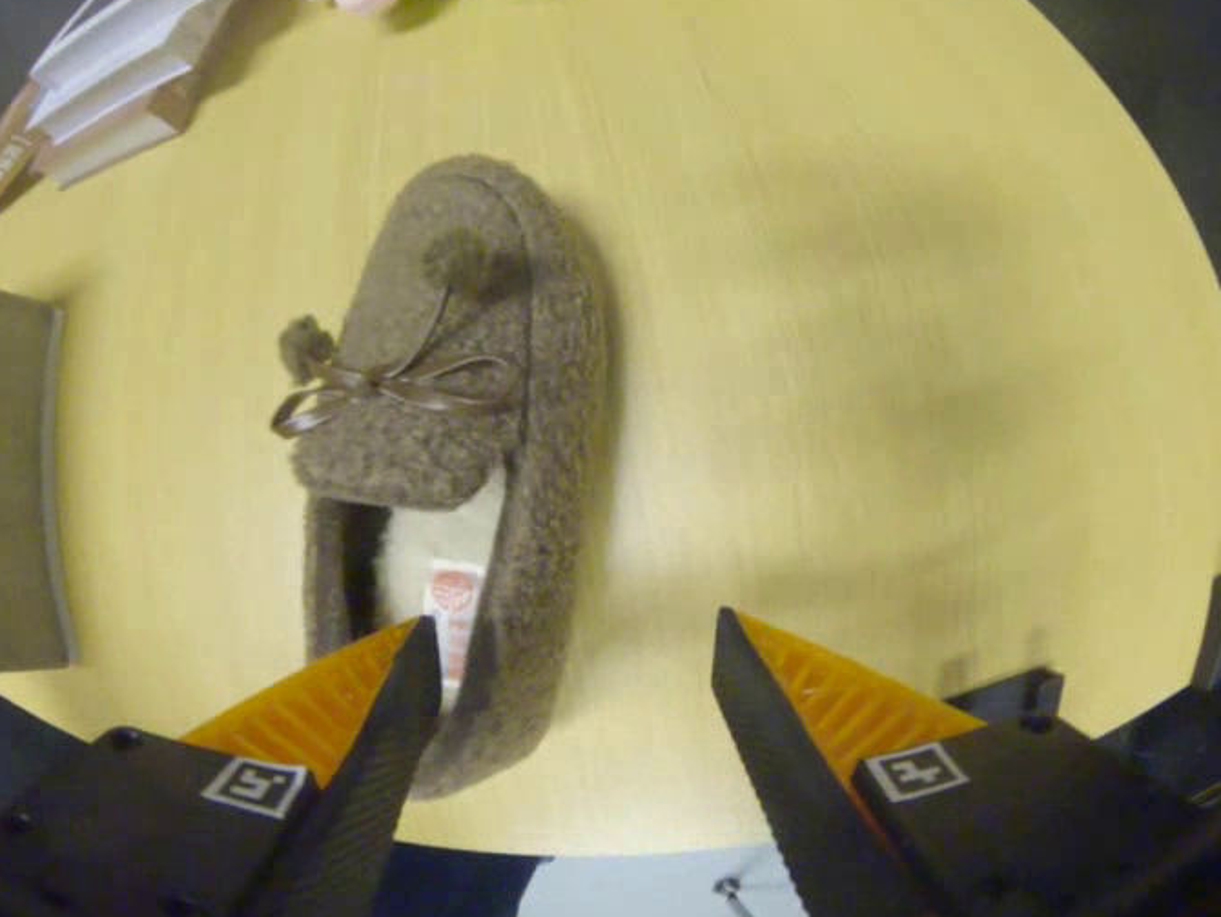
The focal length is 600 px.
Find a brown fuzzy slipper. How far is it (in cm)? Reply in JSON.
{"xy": [440, 420], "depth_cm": 15.5}
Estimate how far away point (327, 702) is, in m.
0.095
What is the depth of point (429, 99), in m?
0.276
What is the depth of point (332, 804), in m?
0.064
